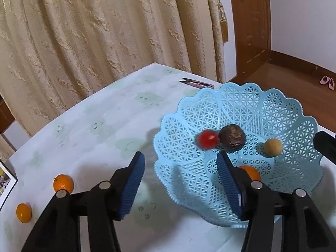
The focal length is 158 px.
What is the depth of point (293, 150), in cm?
17.0
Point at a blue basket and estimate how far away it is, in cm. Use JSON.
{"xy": [279, 103], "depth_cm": 20.9}
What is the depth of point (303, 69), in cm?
167.6
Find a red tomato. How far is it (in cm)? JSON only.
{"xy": [207, 139], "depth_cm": 21.2}
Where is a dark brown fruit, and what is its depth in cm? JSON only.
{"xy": [232, 137], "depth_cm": 20.2}
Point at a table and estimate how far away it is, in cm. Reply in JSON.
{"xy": [100, 124], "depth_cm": 32.8}
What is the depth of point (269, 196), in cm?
6.2
